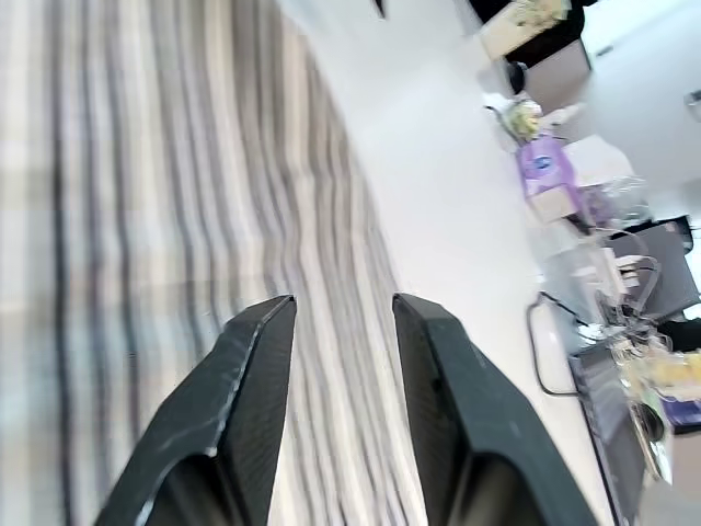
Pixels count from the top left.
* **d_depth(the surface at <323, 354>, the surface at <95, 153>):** 2 inches.
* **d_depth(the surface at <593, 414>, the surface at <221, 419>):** 15 inches.
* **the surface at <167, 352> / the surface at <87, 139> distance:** 3 inches.
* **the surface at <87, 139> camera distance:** 5 inches.
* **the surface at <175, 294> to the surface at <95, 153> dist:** 2 inches.
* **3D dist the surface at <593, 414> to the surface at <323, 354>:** 18 inches.
